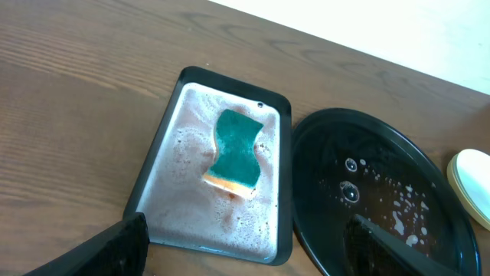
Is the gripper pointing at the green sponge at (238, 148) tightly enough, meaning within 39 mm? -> Nope
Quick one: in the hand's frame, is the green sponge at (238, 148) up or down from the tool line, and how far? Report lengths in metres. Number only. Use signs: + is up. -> -0.092
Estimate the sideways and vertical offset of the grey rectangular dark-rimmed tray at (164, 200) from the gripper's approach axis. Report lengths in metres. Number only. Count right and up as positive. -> -0.099, -0.125
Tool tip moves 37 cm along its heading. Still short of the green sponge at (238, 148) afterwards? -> Nope
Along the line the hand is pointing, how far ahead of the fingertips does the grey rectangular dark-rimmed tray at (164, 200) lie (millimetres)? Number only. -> 163
